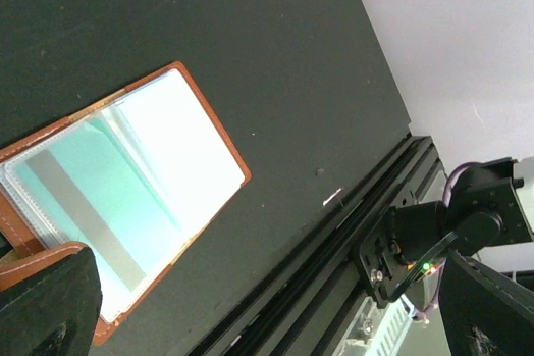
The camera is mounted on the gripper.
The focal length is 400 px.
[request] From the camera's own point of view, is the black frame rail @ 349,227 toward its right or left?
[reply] right
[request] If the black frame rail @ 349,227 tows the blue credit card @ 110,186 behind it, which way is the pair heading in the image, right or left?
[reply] right
